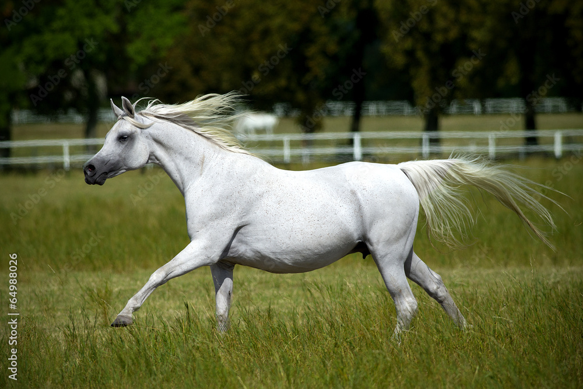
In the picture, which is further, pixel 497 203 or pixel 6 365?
pixel 497 203

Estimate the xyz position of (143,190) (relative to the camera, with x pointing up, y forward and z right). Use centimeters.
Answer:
(11, 1470, -383)

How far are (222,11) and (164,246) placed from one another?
18503 mm

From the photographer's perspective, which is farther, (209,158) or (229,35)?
(229,35)

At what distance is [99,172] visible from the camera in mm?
4098

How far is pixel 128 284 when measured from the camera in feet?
22.1

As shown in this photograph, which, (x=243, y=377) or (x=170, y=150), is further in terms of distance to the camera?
(x=170, y=150)

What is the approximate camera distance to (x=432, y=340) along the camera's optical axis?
3764 millimetres

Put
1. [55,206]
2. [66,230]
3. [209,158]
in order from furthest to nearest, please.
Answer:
[55,206] → [66,230] → [209,158]

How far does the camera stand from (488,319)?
4109 millimetres

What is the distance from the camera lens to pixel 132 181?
18172 millimetres

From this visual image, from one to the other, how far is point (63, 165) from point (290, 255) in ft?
70.0

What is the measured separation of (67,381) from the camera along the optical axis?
3561 mm

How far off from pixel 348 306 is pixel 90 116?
23360 mm

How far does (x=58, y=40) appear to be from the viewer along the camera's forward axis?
70.5 ft

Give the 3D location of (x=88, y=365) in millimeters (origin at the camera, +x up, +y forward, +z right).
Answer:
(-1116, 3725, -1324)

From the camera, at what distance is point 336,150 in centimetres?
1723

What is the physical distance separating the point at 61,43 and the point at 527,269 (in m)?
19.8

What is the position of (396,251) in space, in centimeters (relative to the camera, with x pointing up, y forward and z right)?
(-42, 414, 76)

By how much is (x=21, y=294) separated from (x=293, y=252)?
385 centimetres

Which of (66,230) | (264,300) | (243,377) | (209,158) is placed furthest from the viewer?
(66,230)

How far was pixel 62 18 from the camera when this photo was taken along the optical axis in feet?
71.6

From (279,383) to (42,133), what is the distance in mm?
40929
